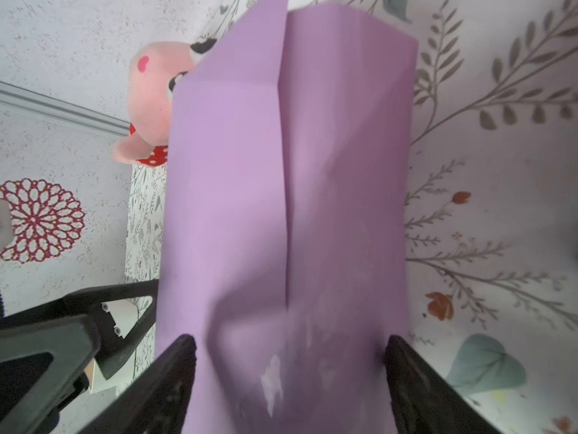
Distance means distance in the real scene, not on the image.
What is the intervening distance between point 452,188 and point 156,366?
135 mm

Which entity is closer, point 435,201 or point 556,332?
point 556,332

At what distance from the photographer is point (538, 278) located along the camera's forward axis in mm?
90

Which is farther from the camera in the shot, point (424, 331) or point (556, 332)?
point (424, 331)

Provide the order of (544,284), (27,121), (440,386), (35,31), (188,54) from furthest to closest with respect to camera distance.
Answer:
(27,121) > (35,31) > (188,54) > (544,284) > (440,386)

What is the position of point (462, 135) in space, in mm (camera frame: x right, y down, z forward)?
(80, -35, 110)

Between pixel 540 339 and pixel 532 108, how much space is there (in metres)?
0.083

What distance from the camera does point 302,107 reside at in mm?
81

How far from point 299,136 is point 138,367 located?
0.512 metres

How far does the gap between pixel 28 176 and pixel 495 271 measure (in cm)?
79.0

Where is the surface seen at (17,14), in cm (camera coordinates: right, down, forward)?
(-41.1, -28.6, 36.1)

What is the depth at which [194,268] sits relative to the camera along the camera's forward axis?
0.364 feet

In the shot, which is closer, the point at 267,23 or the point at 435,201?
the point at 267,23

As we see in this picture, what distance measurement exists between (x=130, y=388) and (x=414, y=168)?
14.0cm

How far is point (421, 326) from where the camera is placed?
0.385ft

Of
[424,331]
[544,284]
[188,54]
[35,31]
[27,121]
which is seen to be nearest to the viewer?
[544,284]

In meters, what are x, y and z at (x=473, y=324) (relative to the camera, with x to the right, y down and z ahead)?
(0.079, 0.042, 0.103)

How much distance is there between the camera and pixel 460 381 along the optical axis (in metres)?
0.105

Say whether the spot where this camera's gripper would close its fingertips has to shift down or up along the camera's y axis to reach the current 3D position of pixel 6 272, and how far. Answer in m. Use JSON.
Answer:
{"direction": "down", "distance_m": 0.055}

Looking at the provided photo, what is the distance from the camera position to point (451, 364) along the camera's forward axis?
0.108m

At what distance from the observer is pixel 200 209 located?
0.110 meters

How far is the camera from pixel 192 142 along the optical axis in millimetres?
117

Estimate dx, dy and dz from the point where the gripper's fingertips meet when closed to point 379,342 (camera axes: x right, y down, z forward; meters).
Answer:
(0.036, -0.002, 0.000)

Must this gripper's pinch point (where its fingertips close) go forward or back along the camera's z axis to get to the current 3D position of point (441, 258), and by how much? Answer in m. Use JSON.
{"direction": "forward", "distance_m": 0.018}

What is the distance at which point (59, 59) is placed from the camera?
441 millimetres

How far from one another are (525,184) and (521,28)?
0.061 m

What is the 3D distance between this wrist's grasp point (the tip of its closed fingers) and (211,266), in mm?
44
